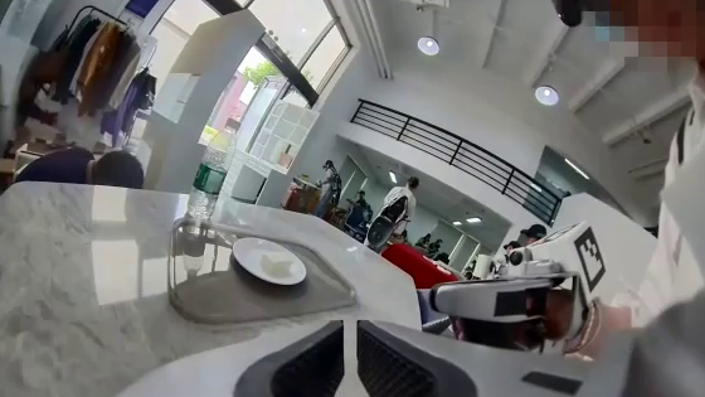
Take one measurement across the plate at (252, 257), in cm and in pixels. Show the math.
Real span ≈ 15.8 cm
Edge pixels: (233, 245), (305, 278)
Apparent span = sqrt((305 - 233)^2 + (278 - 245)^2) = 79 px
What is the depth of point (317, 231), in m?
0.813
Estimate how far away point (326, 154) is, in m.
5.154
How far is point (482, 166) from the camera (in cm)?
404.2
